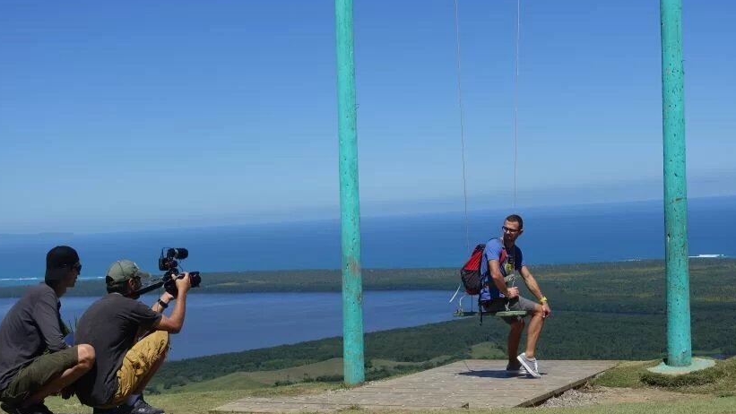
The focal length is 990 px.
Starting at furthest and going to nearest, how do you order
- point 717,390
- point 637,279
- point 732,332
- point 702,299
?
point 637,279 → point 702,299 → point 732,332 → point 717,390

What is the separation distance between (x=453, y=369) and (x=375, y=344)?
19.6 metres

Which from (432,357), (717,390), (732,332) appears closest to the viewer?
(717,390)

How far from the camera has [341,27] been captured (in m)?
11.5

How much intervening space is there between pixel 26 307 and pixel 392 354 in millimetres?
20936

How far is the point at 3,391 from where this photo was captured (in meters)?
8.17

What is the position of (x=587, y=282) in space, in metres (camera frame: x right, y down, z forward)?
(13.73, 4.73, 62.26)

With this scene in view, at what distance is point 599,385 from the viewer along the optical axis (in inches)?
438

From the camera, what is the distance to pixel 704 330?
113 ft

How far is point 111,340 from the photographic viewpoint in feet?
27.4

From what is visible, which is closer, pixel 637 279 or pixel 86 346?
pixel 86 346

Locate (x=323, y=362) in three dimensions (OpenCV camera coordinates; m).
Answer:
(-1.20, 4.17, 26.66)

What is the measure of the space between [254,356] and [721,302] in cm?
2443

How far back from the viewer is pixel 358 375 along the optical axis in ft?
38.0

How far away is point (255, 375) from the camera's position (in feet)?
81.1

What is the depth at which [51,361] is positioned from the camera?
8.05 m

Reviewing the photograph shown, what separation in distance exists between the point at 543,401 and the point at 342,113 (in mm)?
3940

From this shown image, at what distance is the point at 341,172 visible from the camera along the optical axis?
450 inches

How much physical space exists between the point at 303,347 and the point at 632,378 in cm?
2275

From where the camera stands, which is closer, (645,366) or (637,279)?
(645,366)

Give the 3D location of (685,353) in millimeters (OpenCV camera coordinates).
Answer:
(3530, 1630, 11092)

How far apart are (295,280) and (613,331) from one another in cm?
4786

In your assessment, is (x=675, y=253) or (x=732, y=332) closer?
(x=675, y=253)
